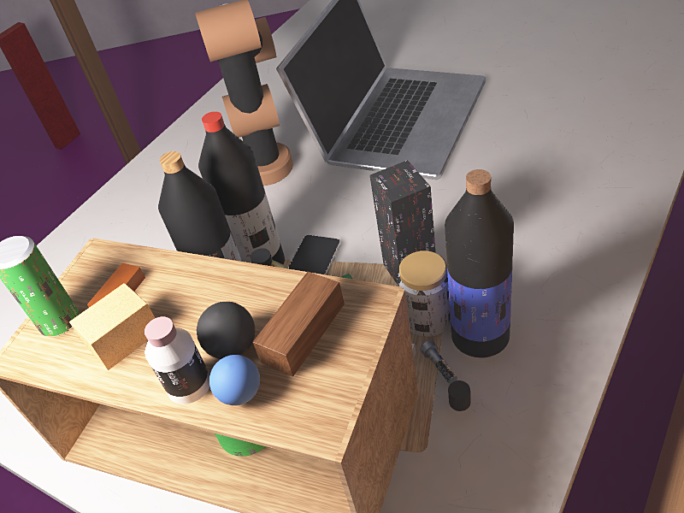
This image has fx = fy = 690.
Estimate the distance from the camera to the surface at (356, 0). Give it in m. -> Looks like 1.51 m.
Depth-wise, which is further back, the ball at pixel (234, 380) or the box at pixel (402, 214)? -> Farther: the box
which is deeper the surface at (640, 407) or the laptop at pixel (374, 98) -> The surface at (640, 407), it's more distant.
